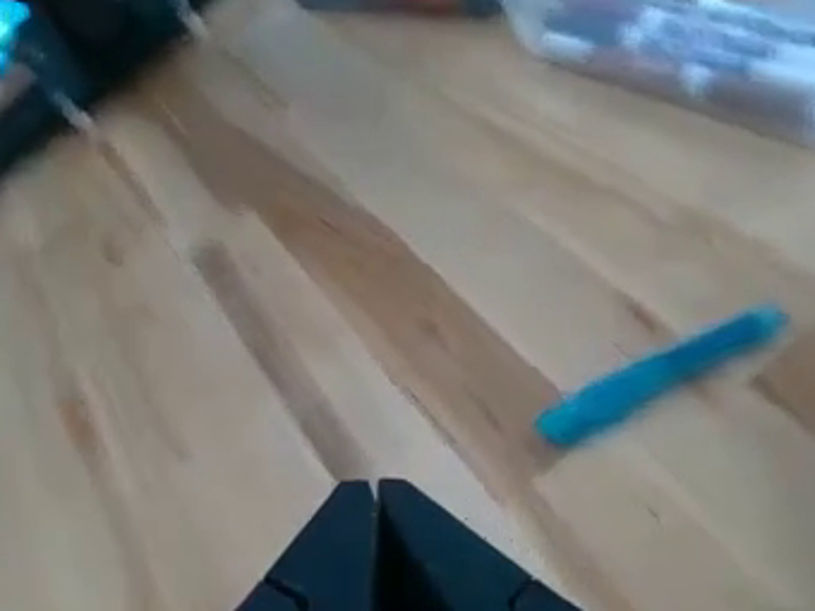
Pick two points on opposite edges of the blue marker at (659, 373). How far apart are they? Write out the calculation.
Real span ≈ 8.7 cm
Edge pixels: (542, 436), (779, 310)
Apparent span = √((779 - 542)² + (436 - 310)²) = 268 px
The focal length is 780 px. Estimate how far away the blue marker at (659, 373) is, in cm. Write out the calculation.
Distance from the camera = focal length × real span / apparent span = 780 × 8.7 / 268 = 25.3 cm
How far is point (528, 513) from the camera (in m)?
0.265
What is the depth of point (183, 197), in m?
0.464
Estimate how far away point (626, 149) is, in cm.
32.3
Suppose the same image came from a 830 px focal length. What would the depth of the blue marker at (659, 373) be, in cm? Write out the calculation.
Distance from the camera = focal length × real span / apparent span = 830 × 8.7 / 268 = 26.9 cm
